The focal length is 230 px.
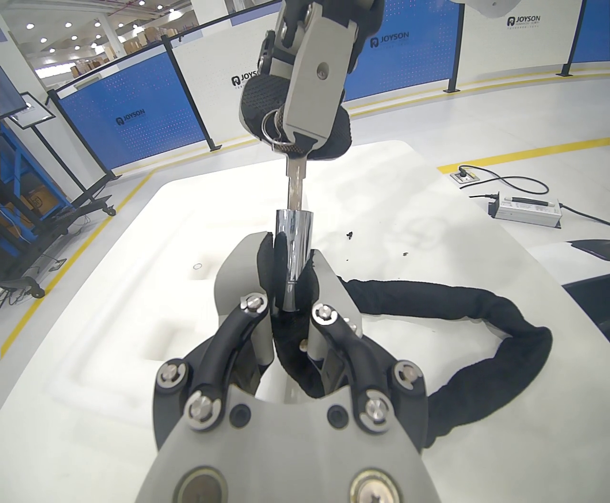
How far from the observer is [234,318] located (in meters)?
0.08

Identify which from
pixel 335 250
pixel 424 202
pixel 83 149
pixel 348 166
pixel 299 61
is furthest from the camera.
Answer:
pixel 83 149

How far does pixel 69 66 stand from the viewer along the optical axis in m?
2.37

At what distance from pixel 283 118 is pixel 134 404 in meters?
0.21

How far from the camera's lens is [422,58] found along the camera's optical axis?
2.16 m

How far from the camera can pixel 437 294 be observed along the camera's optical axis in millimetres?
201

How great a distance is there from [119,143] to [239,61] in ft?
5.79

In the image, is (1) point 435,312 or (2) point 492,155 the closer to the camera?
(1) point 435,312

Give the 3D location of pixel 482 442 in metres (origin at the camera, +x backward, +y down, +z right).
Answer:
(-0.137, 0.124, 0.127)

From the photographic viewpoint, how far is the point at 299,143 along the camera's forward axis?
10.0 cm

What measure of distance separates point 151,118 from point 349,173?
121.36 inches

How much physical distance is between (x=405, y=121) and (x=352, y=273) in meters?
2.40

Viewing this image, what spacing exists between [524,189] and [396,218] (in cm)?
135.4

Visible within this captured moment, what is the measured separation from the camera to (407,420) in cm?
6.2

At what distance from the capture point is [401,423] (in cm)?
6.1

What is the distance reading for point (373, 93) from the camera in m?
2.39

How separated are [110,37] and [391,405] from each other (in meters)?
3.93

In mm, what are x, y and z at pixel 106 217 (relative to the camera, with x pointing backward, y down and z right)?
(-2108, -365, -1768)

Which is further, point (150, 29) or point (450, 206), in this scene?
point (150, 29)

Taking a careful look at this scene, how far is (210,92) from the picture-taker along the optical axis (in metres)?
2.42

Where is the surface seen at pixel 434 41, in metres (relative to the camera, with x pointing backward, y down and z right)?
(-2.055, -2.101, 1.411)

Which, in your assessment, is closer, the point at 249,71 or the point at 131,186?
the point at 249,71

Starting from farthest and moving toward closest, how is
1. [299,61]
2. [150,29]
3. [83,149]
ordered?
[83,149] > [150,29] > [299,61]
